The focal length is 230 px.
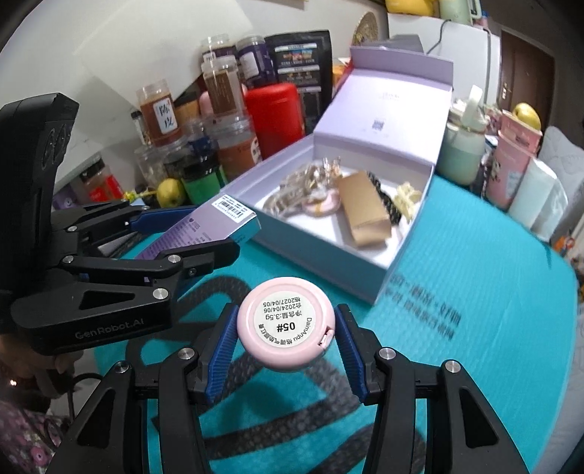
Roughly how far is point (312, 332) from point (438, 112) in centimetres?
40.7

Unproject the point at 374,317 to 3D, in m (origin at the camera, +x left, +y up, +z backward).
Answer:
(-0.080, -0.077, -0.203)

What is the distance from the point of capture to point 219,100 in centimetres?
31.4

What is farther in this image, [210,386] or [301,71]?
[301,71]

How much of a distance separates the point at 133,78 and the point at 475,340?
0.617m

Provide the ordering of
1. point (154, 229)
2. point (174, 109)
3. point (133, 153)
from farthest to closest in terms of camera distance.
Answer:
point (133, 153) > point (174, 109) > point (154, 229)

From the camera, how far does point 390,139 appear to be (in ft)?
1.058

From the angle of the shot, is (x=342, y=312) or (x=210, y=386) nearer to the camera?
(x=210, y=386)

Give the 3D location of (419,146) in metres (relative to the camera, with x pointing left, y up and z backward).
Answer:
(-0.196, 0.141, -0.298)

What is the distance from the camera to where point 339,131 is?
0.368m

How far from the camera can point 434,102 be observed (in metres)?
0.303

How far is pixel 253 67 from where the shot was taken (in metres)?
0.346

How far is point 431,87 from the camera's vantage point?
312 mm

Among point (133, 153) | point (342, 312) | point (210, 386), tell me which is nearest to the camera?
point (210, 386)

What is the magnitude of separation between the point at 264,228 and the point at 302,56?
1.255 feet

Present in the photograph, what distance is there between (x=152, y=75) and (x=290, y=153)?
305 mm

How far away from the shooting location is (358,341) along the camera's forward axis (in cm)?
8.1

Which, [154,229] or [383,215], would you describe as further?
[383,215]

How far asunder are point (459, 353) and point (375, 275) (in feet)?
0.404

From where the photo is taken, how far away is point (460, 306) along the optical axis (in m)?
0.192

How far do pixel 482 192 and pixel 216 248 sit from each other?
0.481 meters

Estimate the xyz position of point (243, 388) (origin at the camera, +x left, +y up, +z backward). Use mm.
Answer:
(42, -132, -167)

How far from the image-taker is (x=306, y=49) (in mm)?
359
